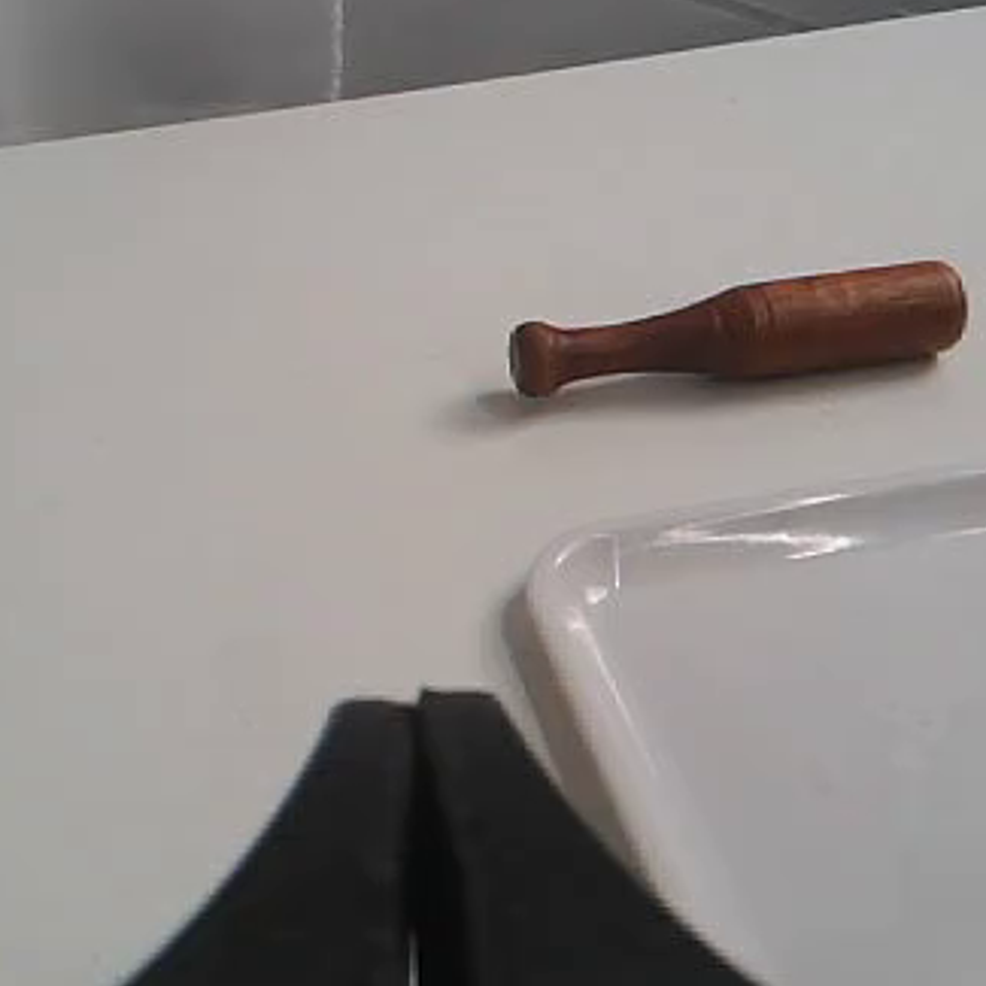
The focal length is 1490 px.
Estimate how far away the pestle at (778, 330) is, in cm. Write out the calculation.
Real size: about 13.2 cm
Edge pixels: (510, 365), (967, 307)
Size in pixels = sqrt((967 - 510)^2 + (365 - 307)^2) = 461 px
Distance from the camera = focal length * real size / size in pixels = 1490 * 13.2 / 461 = 42.7 cm
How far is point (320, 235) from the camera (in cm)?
55.7
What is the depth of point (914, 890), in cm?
31.3
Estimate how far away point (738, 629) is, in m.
0.371
